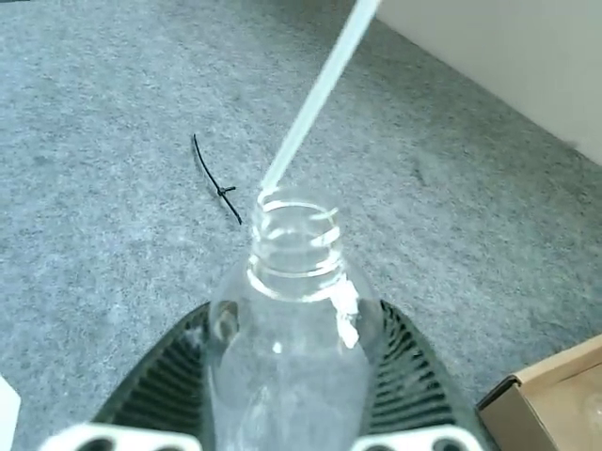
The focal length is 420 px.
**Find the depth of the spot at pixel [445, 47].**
0.52 meters

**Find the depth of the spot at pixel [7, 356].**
0.21 meters

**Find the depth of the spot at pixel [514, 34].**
0.45 meters

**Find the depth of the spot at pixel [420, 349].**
0.10 meters

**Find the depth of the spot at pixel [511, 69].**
0.46 meters

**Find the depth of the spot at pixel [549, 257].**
0.31 meters

